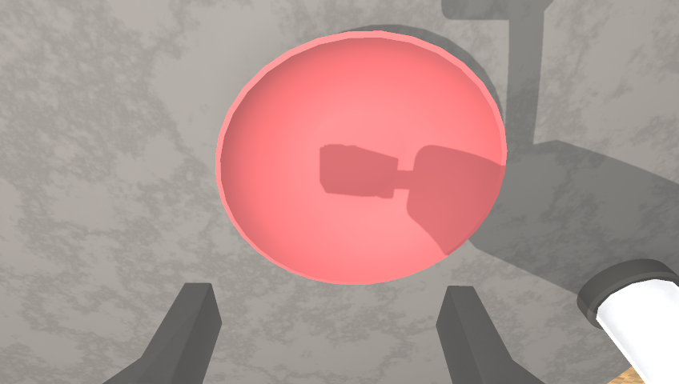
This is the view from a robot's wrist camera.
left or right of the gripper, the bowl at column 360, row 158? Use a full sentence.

The bowl at column 360, row 158 lies to the gripper's right.

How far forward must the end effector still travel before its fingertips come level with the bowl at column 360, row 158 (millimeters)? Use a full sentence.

The forward offset of the bowl at column 360, row 158 from the gripper's fingertips along the gripper's pointing direction is 147 mm.

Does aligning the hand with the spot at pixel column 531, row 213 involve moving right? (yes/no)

Yes

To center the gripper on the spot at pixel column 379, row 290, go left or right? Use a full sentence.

The lateral correction needed for the spot at pixel column 379, row 290 is to the right.

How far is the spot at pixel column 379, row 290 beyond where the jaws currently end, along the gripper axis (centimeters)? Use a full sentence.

Counting only the direction the gripper points, the spot at pixel column 379, row 290 is ahead of the jaw tips by 15.1 cm.

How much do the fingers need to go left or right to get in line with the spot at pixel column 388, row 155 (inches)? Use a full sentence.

Measured left/right from the fingertips, the spot at pixel column 388, row 155 sits 1.6 in right.

